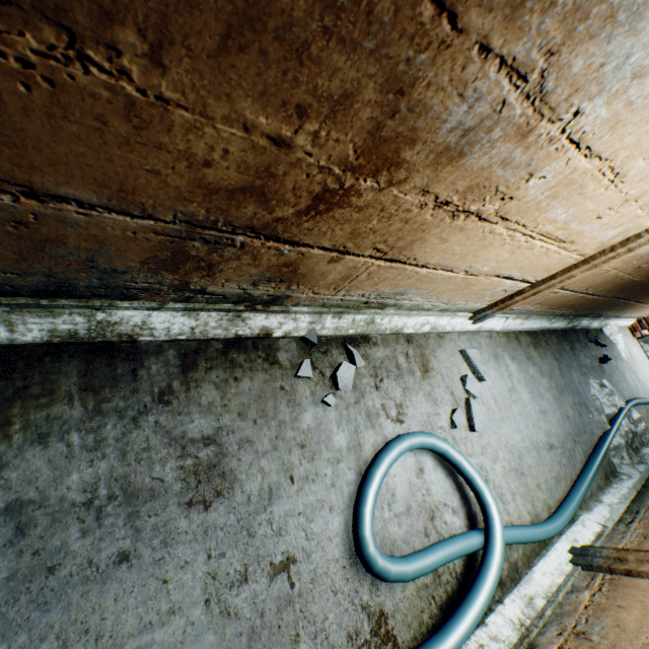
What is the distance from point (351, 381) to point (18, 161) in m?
1.47

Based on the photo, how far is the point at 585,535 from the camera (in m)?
2.24

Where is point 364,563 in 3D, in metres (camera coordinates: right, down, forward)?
(0.16, 0.98, 1.34)

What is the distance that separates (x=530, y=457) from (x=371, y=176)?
2.55 m

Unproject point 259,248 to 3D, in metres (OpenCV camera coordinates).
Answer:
(-0.21, -0.24, 1.03)

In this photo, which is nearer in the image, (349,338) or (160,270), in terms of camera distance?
(160,270)

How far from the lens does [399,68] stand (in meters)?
0.61

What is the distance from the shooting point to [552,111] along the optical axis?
80cm

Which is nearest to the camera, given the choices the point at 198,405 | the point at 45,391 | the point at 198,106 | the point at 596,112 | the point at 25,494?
the point at 198,106

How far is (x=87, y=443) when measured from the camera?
1.05 meters

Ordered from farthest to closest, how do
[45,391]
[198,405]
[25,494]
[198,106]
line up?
[198,405] > [45,391] > [25,494] > [198,106]

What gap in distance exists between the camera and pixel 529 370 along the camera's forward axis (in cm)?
303

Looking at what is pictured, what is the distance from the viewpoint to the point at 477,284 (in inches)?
74.4

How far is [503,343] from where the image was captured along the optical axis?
296cm

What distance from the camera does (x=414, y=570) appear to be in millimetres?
1408

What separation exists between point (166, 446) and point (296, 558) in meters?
0.66

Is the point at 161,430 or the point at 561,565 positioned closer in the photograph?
the point at 161,430

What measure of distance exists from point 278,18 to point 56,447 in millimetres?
1245

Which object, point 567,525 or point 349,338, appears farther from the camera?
point 567,525

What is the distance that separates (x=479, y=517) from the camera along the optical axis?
1.89m

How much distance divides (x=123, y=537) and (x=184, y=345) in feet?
2.20

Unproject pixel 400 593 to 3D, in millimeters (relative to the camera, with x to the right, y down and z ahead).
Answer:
(334, 1189, 1433)

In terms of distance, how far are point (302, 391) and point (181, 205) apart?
1.03 meters
